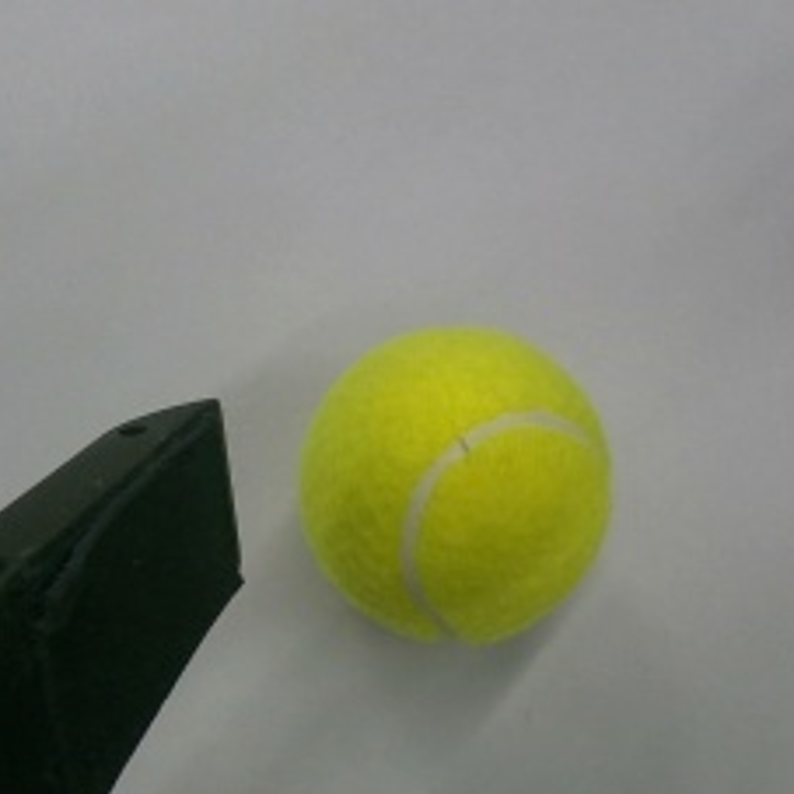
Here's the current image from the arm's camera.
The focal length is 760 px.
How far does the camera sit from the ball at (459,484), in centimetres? Roughly 13 centimetres from the viewpoint.
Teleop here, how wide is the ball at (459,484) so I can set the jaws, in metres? About 0.06 metres.
